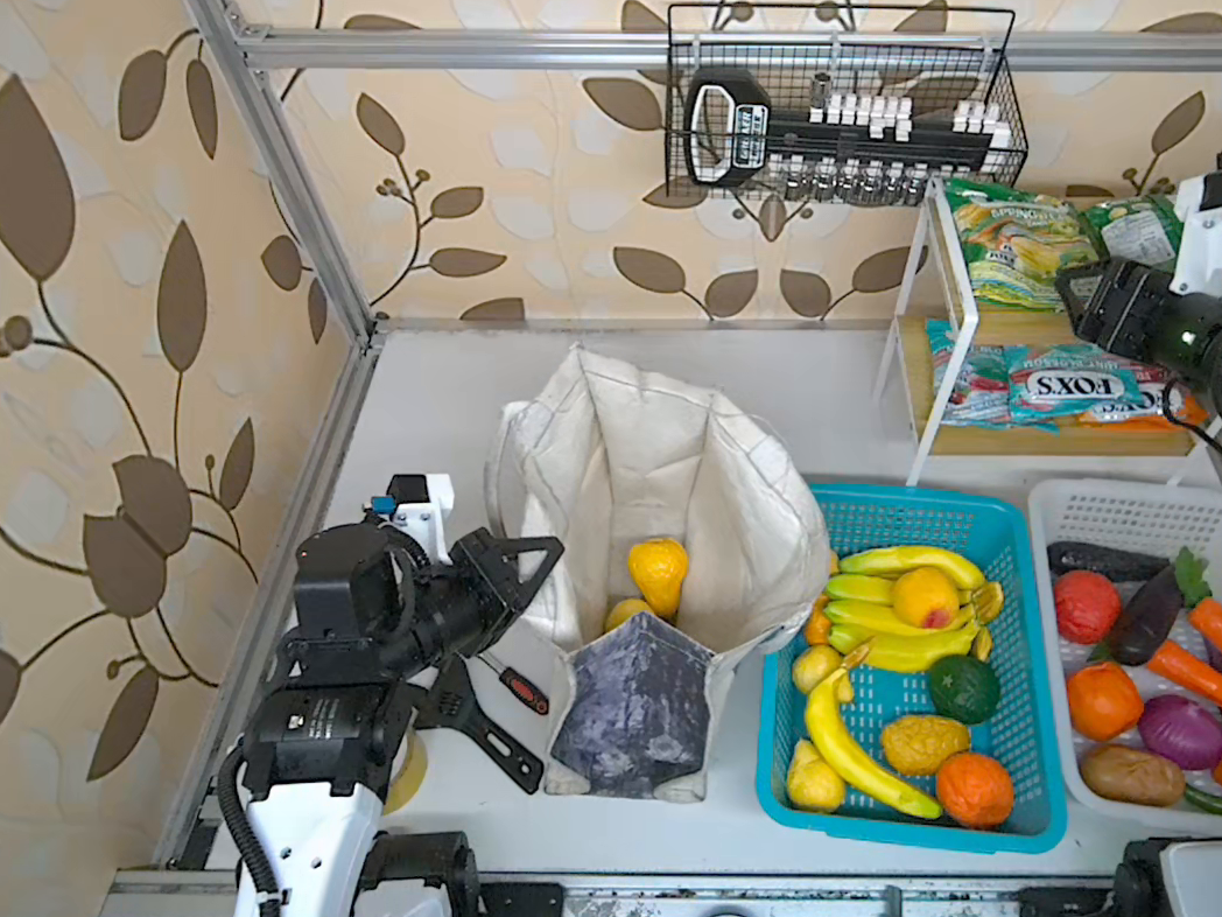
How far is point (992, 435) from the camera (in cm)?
89.1
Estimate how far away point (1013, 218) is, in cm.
80.8
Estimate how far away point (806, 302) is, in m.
1.244
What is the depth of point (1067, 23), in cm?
92.7
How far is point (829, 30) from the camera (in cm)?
92.7
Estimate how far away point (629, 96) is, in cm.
98.8
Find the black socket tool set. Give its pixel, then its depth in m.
(848, 149), 0.848 m
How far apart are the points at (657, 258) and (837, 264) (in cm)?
25.0
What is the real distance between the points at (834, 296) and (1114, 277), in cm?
62.3
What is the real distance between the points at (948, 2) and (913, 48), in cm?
6.1
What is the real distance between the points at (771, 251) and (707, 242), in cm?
8.8
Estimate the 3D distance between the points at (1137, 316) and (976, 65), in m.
0.437
